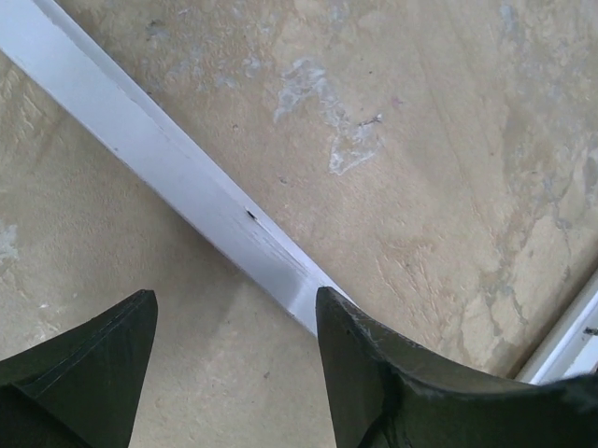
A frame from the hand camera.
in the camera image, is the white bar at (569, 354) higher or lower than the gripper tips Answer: lower
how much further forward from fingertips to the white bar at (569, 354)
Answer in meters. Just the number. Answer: 0.019
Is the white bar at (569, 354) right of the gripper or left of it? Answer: right
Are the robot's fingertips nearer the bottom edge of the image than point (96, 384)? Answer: no
